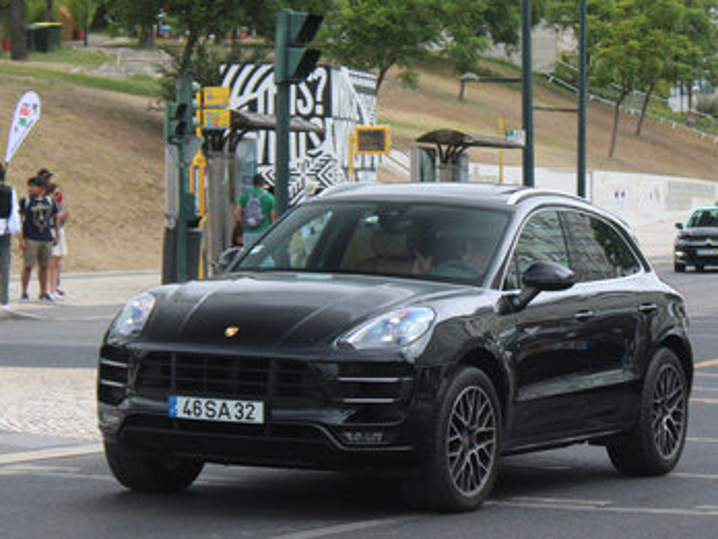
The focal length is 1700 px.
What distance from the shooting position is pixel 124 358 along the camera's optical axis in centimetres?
819

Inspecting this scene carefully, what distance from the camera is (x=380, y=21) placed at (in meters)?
64.9

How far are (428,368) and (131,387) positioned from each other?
1.44m

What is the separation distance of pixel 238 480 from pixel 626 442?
2.25 meters

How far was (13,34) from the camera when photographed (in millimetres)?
60641

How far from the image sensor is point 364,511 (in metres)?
8.44

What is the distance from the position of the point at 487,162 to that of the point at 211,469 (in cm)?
5572

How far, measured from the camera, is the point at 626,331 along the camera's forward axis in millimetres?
9681

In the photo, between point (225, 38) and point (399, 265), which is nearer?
point (399, 265)

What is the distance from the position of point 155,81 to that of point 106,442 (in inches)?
1991

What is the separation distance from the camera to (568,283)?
865 centimetres

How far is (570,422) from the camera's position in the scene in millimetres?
9175

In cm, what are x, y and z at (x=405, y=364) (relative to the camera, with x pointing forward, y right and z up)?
(783, 21, -44)

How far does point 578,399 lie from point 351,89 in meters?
37.4

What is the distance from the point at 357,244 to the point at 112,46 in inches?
2616

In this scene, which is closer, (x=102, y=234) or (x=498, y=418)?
(x=498, y=418)

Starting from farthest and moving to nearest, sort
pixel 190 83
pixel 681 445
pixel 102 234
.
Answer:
pixel 102 234 → pixel 190 83 → pixel 681 445

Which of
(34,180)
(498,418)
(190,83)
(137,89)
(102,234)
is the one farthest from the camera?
(137,89)

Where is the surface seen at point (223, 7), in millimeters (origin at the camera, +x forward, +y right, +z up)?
(52454, -4184, 8113)

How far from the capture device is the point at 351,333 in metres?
7.82

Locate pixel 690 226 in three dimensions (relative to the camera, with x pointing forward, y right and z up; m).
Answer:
(41.34, 8.06, 1.06)

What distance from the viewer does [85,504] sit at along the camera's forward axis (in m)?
8.52

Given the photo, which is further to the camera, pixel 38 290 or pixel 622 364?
pixel 38 290
